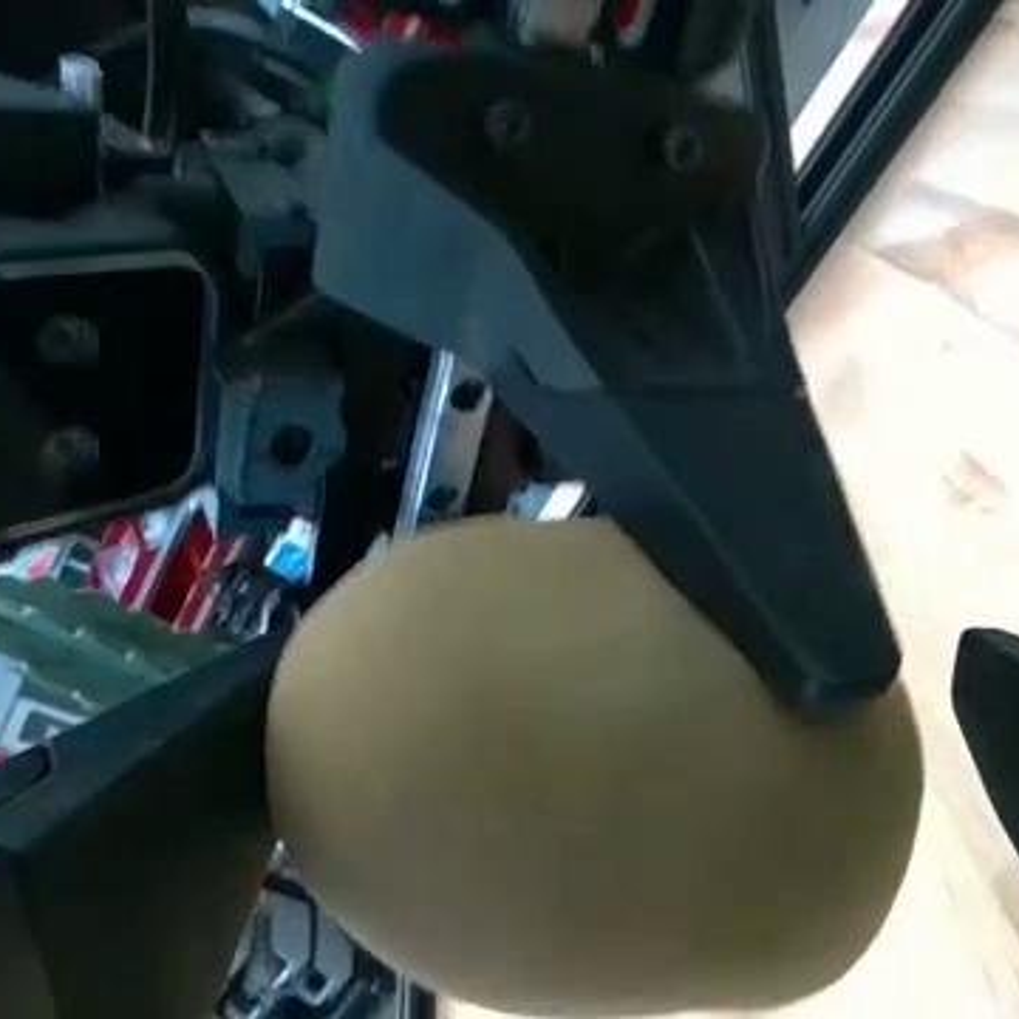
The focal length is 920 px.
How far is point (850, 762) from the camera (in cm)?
8.4
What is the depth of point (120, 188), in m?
0.126
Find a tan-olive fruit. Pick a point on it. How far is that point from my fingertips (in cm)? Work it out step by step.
Where the fingertips would meet: at (644, 678), depth ~ 11.0 cm
Tan-olive fruit: at (587, 833), depth ~ 8.0 cm
Forward = object depth - fingertip depth = 8.0 - 11.0 = -3.0 cm
Right of the fingertips ~ -0.8 cm
Down from the fingertips ~ 0.8 cm
Total distance = sqrt(forward**2 + right**2 + down**2) = sqrt((-3.0)**2 + (-0.8)**2 + 0.8**2) = 3.2 cm
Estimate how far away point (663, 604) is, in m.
0.086
